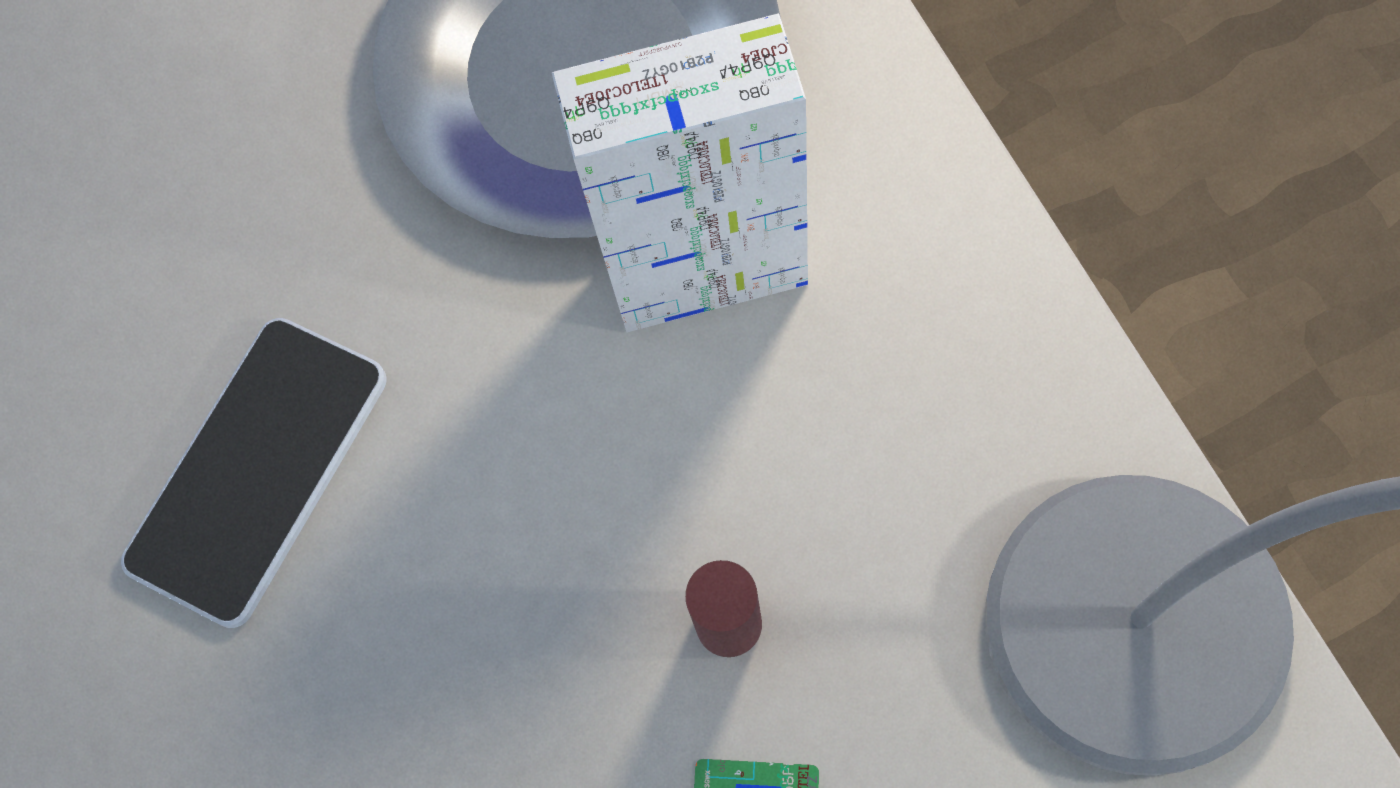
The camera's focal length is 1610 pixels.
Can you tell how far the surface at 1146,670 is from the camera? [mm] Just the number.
688
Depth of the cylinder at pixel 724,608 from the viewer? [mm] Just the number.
664
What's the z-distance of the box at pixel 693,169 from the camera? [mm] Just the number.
635
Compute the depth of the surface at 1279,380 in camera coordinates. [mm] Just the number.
1529
